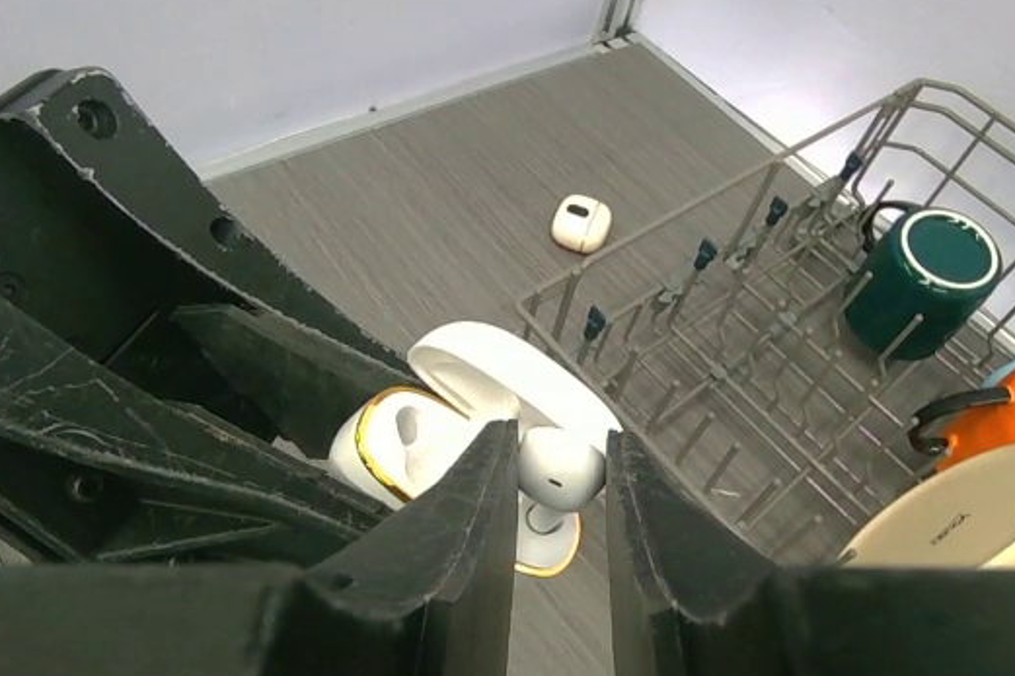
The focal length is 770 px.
What's the distance from my viewpoint to the earbud @ (560, 466) (millimetres)?
Answer:
142
is the white charging case @ (581, 219) thinner than 90 millimeters across
Yes or no?
Answer:
yes
What's the distance between the lid @ (486, 371) and the white charging case @ (581, 219) (millimetres)?
Answer:
479
The white charging case @ (581, 219) or the lid @ (486, 371), farther from camera?
Answer:
white charging case
